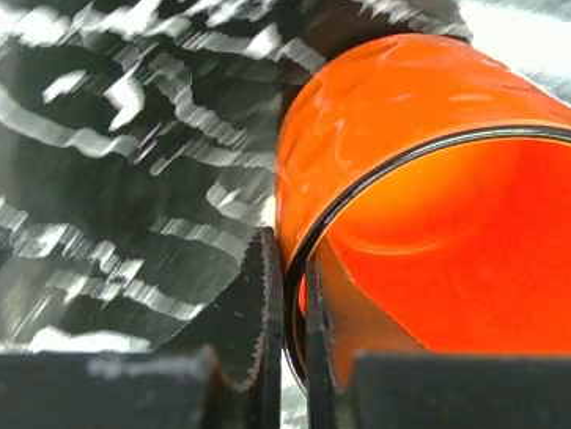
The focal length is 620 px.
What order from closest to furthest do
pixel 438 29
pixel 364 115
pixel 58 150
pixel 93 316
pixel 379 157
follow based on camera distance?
pixel 379 157 < pixel 364 115 < pixel 438 29 < pixel 58 150 < pixel 93 316

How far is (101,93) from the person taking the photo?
0.20 meters

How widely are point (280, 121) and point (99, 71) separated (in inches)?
2.42

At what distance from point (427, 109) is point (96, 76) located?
0.12 metres

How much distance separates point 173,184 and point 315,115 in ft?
0.25

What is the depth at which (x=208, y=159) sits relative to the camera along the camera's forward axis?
0.21m

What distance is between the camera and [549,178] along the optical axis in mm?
176

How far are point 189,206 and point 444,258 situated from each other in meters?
0.09

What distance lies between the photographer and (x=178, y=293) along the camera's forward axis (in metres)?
0.24

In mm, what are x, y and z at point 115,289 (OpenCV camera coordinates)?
(-66, 29, 243)

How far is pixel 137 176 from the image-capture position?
21.9cm

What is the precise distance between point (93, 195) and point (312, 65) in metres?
0.09

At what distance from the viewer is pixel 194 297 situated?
244 mm

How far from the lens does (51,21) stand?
0.19 m

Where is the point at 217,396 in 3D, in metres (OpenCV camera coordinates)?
(-0.005, 0.012, 0.043)

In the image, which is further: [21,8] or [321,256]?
[21,8]

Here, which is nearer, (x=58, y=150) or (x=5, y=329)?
(x=58, y=150)

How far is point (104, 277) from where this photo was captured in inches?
9.45

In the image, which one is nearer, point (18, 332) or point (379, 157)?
point (379, 157)

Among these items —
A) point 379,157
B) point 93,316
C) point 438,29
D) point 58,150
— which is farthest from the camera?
point 93,316

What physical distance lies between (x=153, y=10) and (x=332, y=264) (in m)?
0.11

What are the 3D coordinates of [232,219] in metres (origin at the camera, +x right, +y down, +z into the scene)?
(-0.019, 0.001, 0.226)

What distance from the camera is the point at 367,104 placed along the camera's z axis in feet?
0.46
